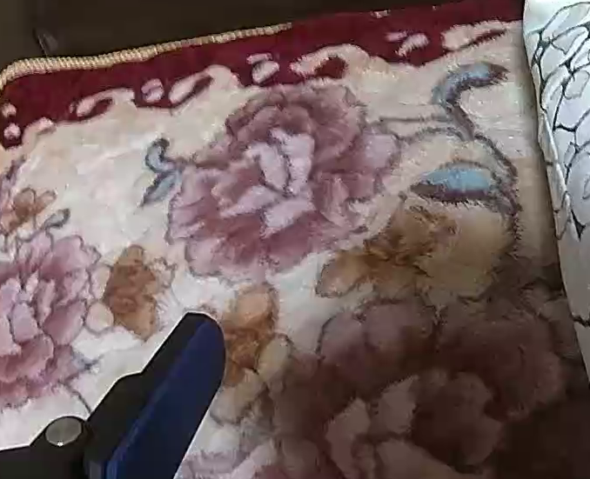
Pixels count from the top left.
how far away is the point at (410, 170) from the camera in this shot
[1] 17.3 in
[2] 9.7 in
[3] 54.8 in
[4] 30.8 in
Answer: [2]
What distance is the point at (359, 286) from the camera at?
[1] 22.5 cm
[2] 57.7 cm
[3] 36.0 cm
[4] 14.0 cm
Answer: [1]
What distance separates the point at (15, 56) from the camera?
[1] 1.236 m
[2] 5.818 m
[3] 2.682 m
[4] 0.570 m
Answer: [4]
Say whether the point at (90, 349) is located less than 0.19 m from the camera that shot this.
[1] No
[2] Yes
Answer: [1]
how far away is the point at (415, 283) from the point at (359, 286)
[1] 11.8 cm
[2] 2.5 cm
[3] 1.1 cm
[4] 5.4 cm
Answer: [2]
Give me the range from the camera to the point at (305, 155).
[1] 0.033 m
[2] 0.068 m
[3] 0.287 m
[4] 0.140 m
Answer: [3]
